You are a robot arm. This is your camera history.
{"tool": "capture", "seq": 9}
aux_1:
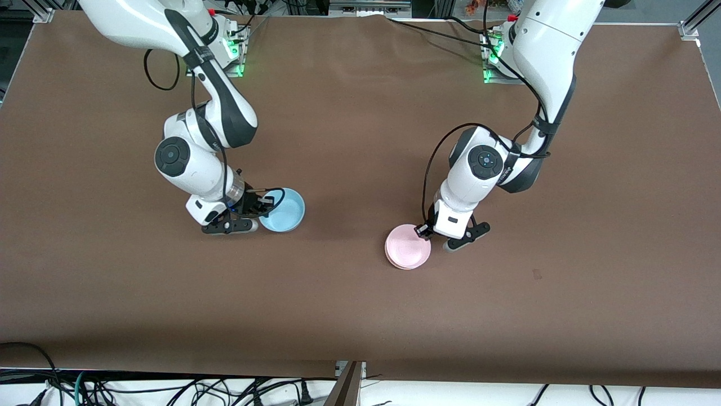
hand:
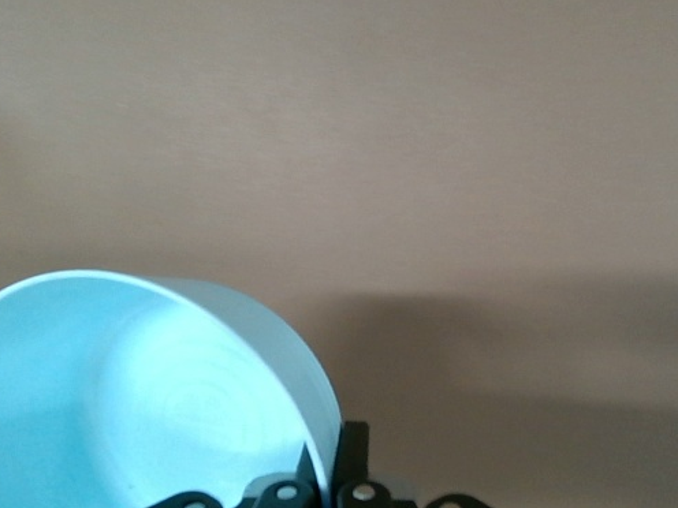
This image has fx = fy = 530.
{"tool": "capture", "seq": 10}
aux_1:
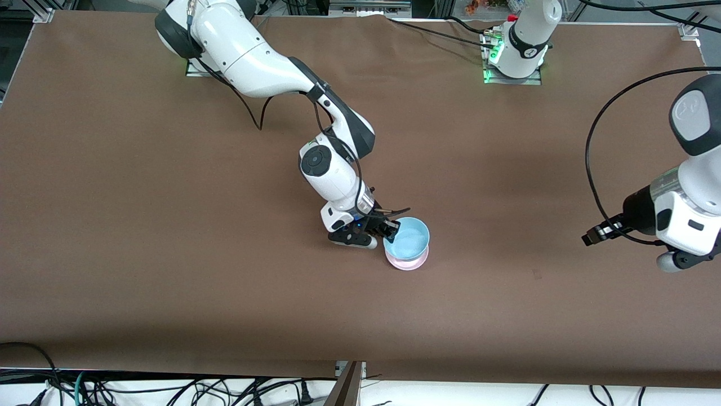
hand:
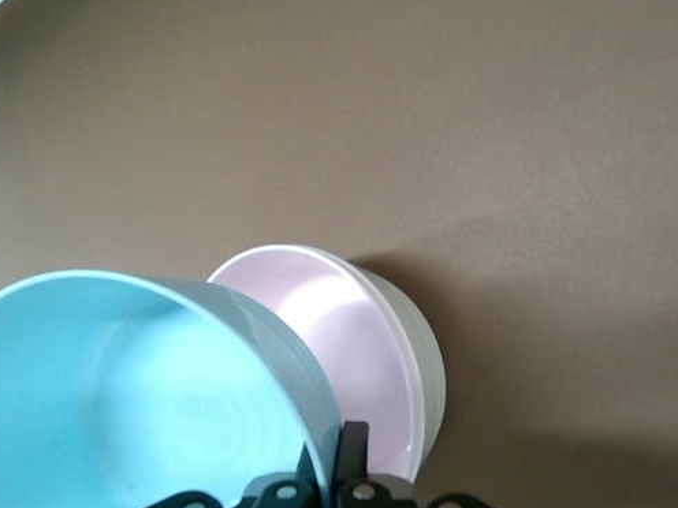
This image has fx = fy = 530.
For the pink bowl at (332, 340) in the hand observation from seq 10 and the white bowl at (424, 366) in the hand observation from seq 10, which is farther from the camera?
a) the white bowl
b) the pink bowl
b
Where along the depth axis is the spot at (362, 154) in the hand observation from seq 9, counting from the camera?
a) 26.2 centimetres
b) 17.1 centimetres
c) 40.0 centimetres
a
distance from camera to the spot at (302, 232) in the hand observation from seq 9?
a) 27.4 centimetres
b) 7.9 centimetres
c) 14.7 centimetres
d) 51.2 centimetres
a
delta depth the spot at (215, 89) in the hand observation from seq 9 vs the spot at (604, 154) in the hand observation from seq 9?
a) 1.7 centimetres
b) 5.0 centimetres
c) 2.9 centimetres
b
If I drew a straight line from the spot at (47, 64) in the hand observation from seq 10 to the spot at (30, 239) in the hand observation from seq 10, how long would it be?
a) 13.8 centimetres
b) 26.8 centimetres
a
